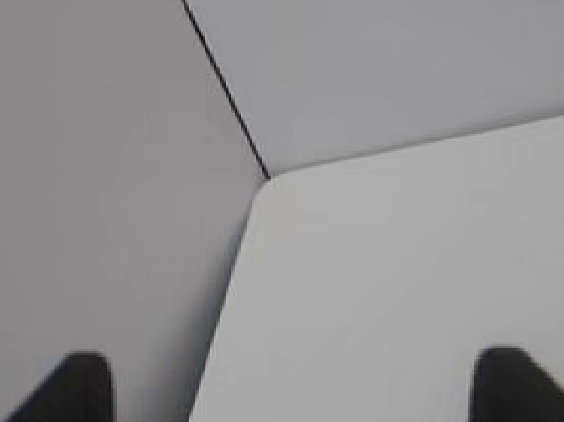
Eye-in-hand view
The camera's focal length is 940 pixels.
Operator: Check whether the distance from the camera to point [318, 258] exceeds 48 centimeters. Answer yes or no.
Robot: Yes
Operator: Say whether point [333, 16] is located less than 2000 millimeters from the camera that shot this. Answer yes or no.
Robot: Yes
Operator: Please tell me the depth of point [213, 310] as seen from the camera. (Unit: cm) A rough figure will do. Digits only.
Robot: 72
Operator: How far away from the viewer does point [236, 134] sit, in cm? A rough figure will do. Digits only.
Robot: 78
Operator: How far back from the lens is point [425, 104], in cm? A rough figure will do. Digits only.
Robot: 75
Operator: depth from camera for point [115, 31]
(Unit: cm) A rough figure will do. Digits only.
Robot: 64
